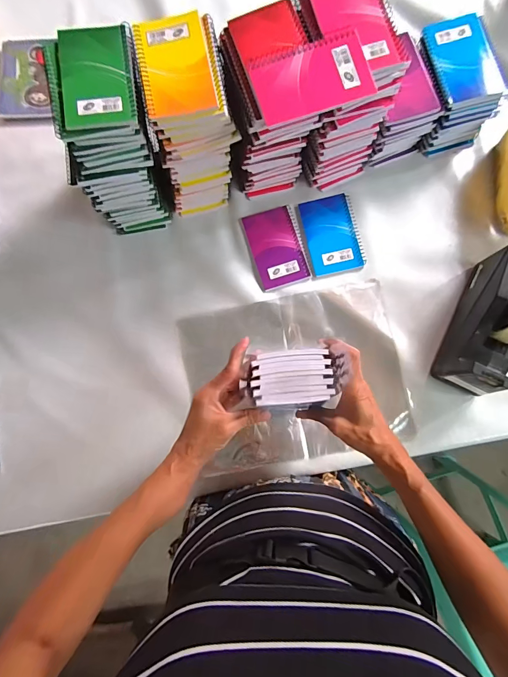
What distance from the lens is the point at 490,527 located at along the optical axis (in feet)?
3.993

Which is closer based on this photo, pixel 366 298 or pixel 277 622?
pixel 277 622

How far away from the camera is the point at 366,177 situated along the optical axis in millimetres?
576

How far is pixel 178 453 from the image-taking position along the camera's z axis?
37.6cm

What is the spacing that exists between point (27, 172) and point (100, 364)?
39.3 centimetres

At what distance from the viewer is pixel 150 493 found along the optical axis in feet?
1.176

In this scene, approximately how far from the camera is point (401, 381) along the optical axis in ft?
1.712

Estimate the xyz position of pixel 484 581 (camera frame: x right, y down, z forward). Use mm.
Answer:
(217, 229, 312)

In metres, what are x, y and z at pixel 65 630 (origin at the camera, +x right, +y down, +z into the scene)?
(-0.168, 0.260, 0.295)

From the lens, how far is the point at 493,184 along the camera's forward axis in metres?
0.566

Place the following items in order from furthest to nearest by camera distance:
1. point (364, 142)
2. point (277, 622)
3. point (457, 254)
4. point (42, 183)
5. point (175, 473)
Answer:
point (42, 183), point (457, 254), point (364, 142), point (175, 473), point (277, 622)

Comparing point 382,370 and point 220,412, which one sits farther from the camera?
point 382,370

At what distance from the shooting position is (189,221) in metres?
0.580

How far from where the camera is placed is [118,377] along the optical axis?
535 mm

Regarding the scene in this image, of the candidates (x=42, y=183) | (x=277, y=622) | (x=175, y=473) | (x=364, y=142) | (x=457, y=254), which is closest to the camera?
(x=277, y=622)

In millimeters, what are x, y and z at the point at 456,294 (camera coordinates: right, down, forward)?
(325, -70, 538)

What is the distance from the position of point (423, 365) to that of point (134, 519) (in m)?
0.454

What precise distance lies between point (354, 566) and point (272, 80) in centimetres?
52.9

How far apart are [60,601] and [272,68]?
0.590 m

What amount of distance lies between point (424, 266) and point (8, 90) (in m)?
0.840

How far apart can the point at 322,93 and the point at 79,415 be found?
562mm

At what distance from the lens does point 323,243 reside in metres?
0.563

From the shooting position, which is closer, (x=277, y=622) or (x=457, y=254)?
(x=277, y=622)
